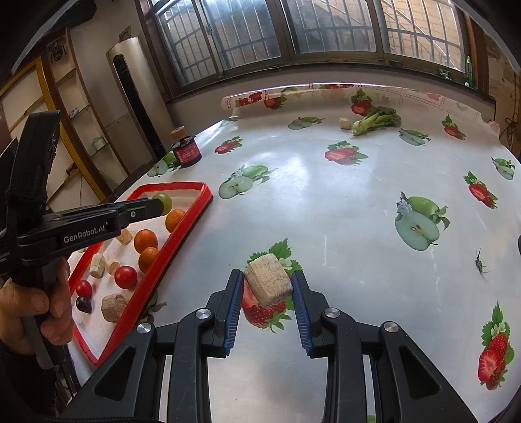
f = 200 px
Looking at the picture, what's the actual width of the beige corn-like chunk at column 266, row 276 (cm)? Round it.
2
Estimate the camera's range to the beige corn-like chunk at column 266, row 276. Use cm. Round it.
11
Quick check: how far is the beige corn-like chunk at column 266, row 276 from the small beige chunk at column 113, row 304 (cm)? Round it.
20
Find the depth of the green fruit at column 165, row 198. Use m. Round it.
0.19
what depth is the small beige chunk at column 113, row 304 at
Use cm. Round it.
17
